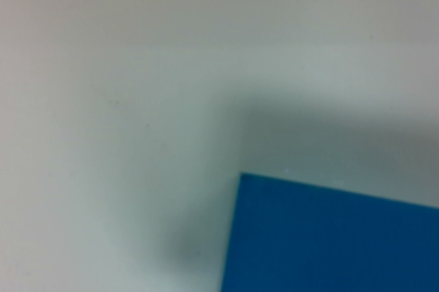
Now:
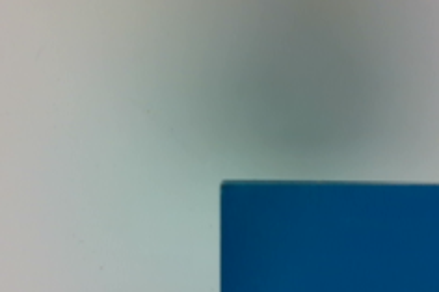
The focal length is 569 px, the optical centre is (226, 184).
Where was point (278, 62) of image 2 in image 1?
[286, 39]
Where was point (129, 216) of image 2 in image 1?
[92, 240]
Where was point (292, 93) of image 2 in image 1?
[305, 80]
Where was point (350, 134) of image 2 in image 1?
[380, 133]
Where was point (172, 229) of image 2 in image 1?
[148, 257]
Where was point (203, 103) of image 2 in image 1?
[189, 92]
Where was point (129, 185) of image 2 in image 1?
[92, 199]
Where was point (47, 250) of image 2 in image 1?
out of view
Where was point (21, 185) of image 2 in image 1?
out of view
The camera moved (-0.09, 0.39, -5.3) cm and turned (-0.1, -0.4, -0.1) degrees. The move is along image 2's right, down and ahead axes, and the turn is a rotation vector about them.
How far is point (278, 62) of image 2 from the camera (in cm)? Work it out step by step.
Match in image 1: (286, 39)
Lens distortion: small
Without the rotation = (286, 39) rotated by (0.1, 0.4, 0.1) degrees = (290, 38)
Disparity in y = 38 − 62 = -24 px
Pixels from centre = 38 − 184 = -146 px
Depth = (focal length × move down − pixels from centre × move ahead) / disparity = (569 × 0.39 − (-146) × (-5.3)) / (-24) = (221.91 − 773.8) / (-24) = -551.89 / (-24) = 23.0 cm
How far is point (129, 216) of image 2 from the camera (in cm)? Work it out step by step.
Match in image 1: (92, 240)
Lens distortion: small
Without the rotation = (92, 240) rotated by (0.1, 0.4, 0.1) degrees = (96, 239)
Disparity in x = 96 − 129 = -33 px
Pixels from centre = 96 − 226 = -130 px
Depth = (focal length × move right − pixels from centre × move ahead) / disparity = (569 × (-0.09) − (-130) × (-5.3)) / (-33) = (-51.21 − 689) / (-33) = -740.21 / (-33) = 22.4 cm
